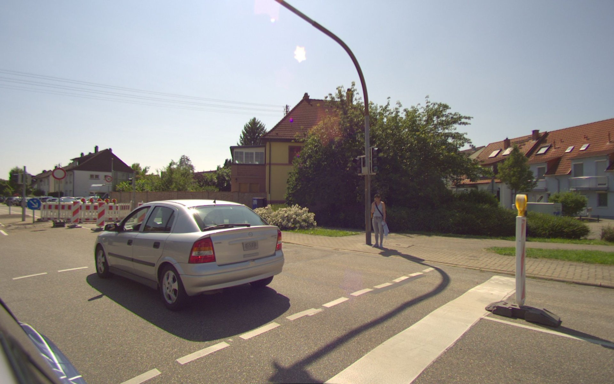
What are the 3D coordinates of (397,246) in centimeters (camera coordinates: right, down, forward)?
(301, 171, 1005)

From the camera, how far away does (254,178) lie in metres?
28.0

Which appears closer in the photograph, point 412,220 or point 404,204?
point 412,220

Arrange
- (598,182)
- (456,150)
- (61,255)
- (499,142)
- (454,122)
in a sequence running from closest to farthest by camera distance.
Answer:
(61,255) < (454,122) < (456,150) < (598,182) < (499,142)

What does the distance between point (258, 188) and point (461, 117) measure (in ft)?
55.6

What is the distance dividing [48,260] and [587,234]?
19.6m

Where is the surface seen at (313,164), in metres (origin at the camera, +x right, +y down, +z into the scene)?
(0.67, -1.51, 18.56)

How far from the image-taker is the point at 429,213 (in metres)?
16.0

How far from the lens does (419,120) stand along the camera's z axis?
18457 mm

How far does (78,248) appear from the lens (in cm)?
941

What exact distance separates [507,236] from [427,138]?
5.51m

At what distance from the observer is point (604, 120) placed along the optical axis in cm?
3360

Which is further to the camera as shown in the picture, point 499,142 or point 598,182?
point 499,142

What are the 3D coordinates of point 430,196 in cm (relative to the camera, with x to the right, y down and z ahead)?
(659, 29, 1640)

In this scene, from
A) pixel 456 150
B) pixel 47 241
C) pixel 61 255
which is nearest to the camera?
pixel 61 255

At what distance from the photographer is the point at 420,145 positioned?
16.5 m

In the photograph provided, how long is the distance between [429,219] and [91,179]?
6222 centimetres

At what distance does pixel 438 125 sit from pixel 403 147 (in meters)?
2.53

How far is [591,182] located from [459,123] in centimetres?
2225

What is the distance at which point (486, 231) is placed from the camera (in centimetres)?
1414

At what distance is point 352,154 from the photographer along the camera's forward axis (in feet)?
57.6

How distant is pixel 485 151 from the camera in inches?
1869
